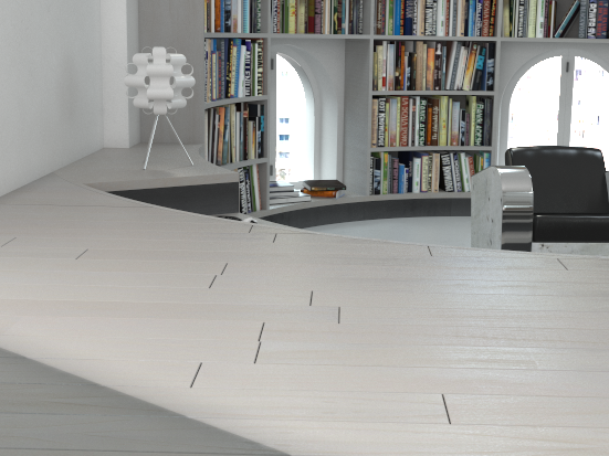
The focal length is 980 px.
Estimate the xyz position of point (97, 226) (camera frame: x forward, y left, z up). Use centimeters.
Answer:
(302, 63, 0)

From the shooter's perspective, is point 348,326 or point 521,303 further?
point 521,303

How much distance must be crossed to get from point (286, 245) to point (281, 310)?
0.66 meters

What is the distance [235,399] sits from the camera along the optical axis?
1631 millimetres

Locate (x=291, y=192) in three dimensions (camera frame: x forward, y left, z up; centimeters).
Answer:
(654, 9, 24)

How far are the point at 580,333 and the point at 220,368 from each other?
0.75m

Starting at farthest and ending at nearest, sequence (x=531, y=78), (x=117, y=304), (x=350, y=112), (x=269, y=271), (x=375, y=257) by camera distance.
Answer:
(x=531, y=78)
(x=350, y=112)
(x=375, y=257)
(x=269, y=271)
(x=117, y=304)

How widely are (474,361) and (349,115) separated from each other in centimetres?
522

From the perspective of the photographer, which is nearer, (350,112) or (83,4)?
(83,4)

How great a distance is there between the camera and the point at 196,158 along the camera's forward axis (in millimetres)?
4655

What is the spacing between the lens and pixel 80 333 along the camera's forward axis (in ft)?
6.46

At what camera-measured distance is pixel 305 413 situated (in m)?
1.57

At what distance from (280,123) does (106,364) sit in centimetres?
2601

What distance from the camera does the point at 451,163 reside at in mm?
7015

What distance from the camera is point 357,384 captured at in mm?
1702

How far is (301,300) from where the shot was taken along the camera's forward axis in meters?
2.22

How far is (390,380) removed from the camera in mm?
1725

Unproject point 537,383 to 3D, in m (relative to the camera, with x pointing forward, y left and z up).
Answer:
(1.71, -0.41, -0.27)

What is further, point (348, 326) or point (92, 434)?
point (348, 326)

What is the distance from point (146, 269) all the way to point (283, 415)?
102cm

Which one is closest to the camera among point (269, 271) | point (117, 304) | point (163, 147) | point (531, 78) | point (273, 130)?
point (117, 304)

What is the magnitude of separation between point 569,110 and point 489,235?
8.87 ft

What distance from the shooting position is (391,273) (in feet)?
8.17
